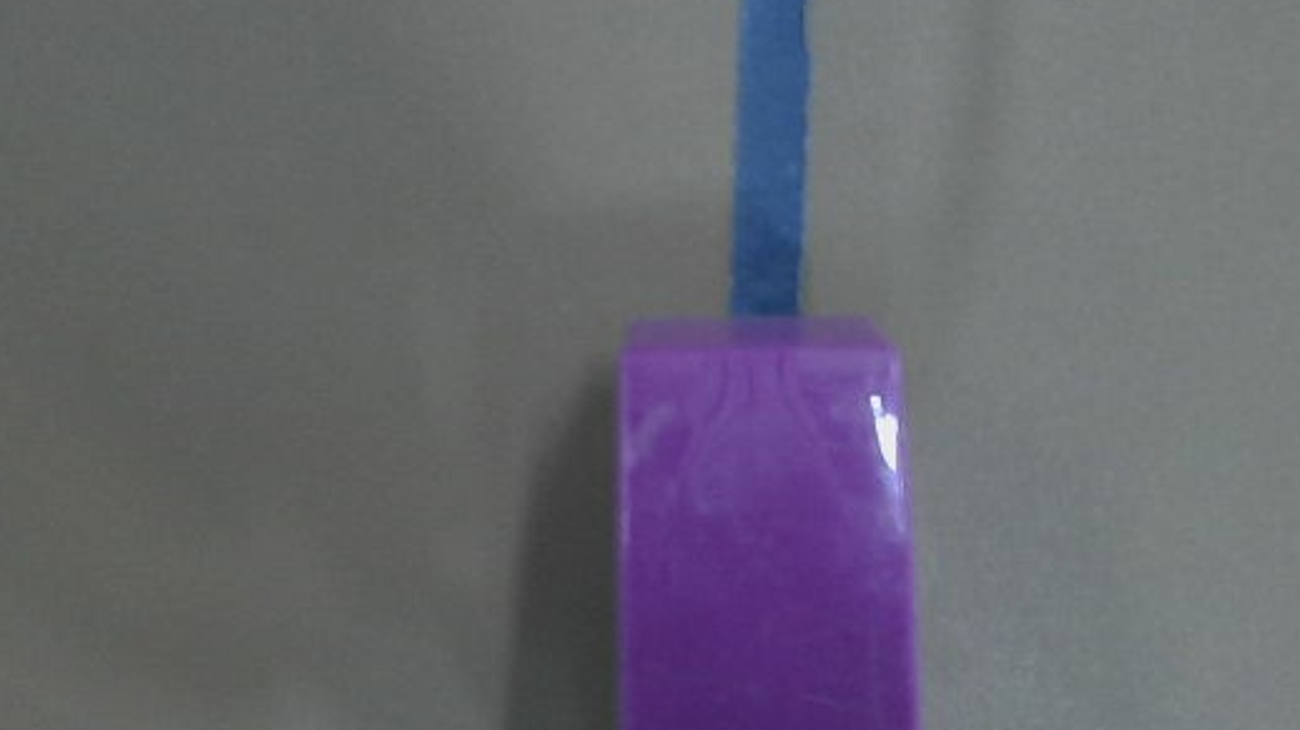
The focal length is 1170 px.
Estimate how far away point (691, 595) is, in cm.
12.5
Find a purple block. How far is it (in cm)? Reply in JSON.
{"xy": [764, 530], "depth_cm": 12.5}
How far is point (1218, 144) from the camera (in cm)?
16.0
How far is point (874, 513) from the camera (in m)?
0.125
